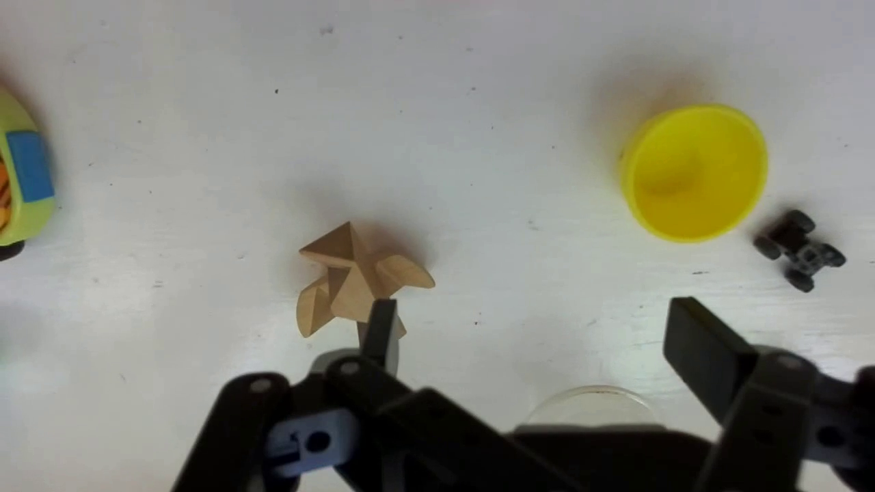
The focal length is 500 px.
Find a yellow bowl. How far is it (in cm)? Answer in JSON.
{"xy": [697, 173], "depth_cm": 23.4}
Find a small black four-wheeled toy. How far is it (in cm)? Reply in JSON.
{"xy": [799, 249], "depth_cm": 23.8}
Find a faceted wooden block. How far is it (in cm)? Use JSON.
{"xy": [355, 293], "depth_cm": 23.6}
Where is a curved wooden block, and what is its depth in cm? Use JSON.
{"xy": [406, 272], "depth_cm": 24.1}
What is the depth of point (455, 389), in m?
0.29
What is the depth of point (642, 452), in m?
0.09
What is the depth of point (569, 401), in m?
0.28
